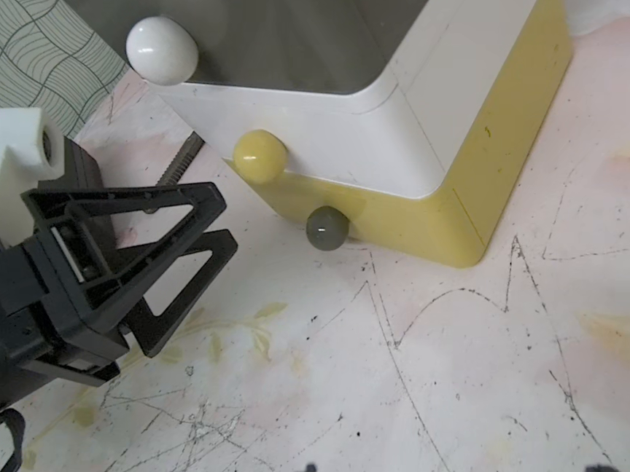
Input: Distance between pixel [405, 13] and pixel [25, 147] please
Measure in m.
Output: Close to 0.217 m.
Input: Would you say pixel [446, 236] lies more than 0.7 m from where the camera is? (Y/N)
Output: N.
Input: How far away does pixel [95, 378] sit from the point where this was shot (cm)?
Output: 30.5 cm.
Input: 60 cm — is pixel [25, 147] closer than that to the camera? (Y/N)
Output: Y.
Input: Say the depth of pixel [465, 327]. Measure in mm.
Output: Pixel [465, 327] sits about 284 mm away.
